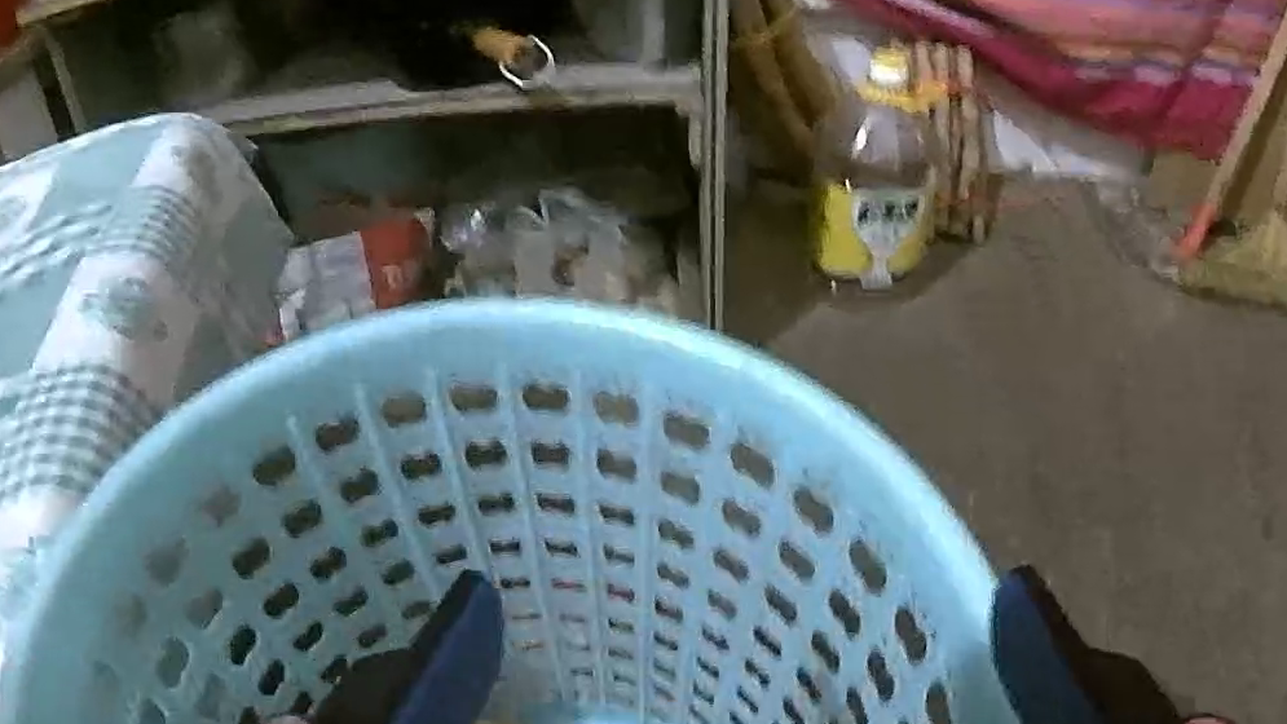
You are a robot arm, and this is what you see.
[INFO] the bottle at (872, 157) est. width: 0.155 metres
[INFO] the blue basket depth value: 0.267 metres
[INFO] max dimension of the bottle at (872, 157): 0.310 metres
